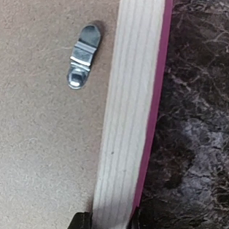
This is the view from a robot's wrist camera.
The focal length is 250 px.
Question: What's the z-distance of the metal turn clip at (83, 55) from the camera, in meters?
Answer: 0.095 meters

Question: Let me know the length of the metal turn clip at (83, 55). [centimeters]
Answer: 2.6 centimeters

